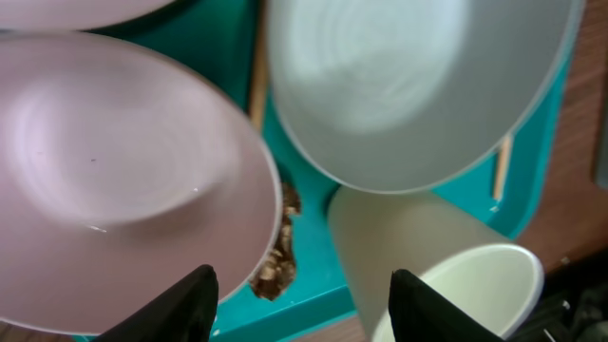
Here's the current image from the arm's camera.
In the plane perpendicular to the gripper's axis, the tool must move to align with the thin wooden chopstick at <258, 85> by two centimetres left and five centimetres up.
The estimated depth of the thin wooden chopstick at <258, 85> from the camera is fourteen centimetres.
